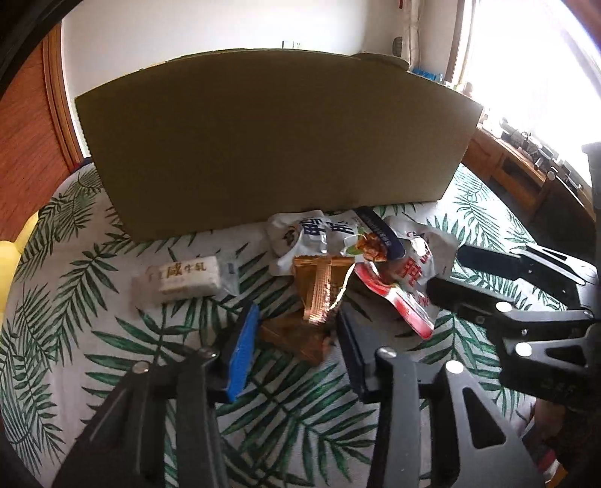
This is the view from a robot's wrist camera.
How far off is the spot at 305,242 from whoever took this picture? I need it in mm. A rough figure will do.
142 millimetres
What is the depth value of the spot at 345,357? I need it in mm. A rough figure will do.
90 millimetres
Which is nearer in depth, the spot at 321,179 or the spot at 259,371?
the spot at 259,371
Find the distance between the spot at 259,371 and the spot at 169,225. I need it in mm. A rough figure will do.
116 millimetres
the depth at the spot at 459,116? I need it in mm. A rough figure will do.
131 millimetres
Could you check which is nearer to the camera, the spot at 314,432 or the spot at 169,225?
the spot at 314,432
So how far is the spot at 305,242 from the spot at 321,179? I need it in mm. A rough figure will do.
48 millimetres
